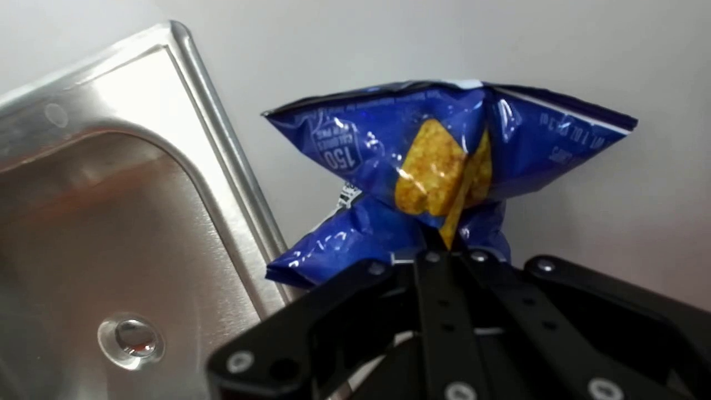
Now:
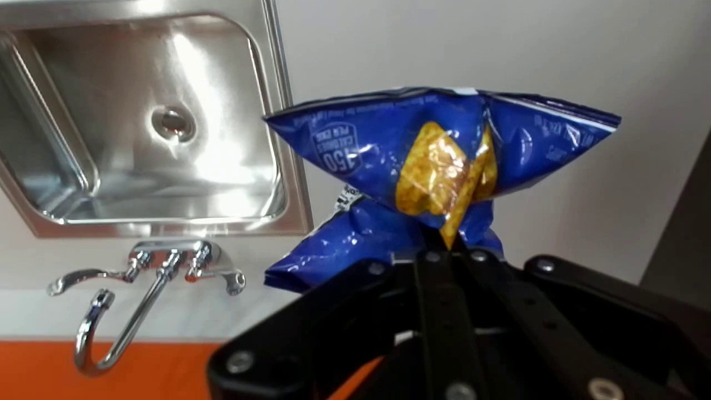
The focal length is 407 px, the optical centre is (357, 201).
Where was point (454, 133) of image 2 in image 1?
moved
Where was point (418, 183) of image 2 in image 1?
moved
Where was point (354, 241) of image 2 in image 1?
moved
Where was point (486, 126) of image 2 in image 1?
moved
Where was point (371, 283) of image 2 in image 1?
on the gripper
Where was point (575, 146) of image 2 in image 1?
moved
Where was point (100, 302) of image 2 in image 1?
out of view
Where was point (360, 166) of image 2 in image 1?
moved
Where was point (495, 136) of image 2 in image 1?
moved
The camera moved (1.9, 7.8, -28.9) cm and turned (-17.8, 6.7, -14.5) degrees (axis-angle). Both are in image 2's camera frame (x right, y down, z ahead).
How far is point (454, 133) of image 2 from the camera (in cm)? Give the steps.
Same point in image 1: it moved, so can't triangulate
Depth ≈ 13.5 cm
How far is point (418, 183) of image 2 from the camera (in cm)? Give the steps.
Same point in image 1: it moved, so can't triangulate
Depth ≈ 13.5 cm
